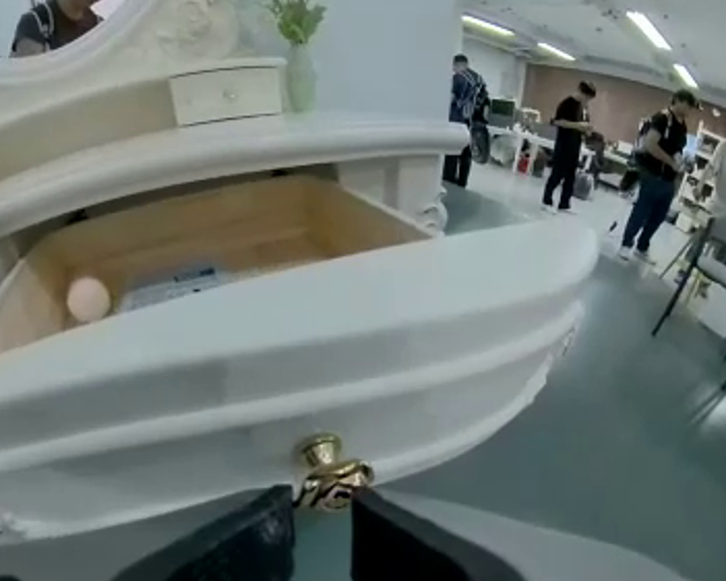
Is point column 369, row 211 at a shallower depth than point column 406, row 58?
yes
Point to the small pale ball, then give the depth in centimetres.
column 87, row 302, 22.4 centimetres
Which one is less deep in the scene, point column 156, row 182 or point column 522, row 127?
point column 156, row 182
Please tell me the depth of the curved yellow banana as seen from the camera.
curved yellow banana not found
